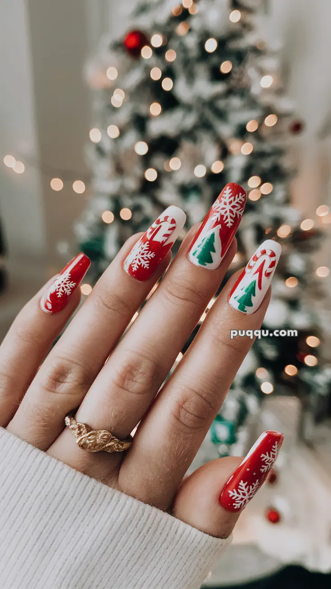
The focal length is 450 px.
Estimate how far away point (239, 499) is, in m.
0.129
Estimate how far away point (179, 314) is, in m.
0.132
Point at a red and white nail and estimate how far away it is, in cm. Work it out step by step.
Position in the image: (218, 228)
Opposite edges: (199, 266), (239, 185)
Size in pixels = √((239 − 199)² + (266 − 185)²) = 90 px
Real size ≈ 2.7 cm
Depth = focal length × real size ÷ size in pixels = 450 × 2.7 ÷ 90 = 13.5 cm
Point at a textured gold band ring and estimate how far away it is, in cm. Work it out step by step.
Position in the image: (96, 437)
Opposite edges: (65, 424), (127, 449)
Size in pixels = √((127 − 65)² + (449 − 424)²) = 67 px
Real size ≈ 1.8 cm
Depth = focal length × real size ÷ size in pixels = 450 × 1.8 ÷ 67 = 12.1 cm
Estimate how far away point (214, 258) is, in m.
0.133
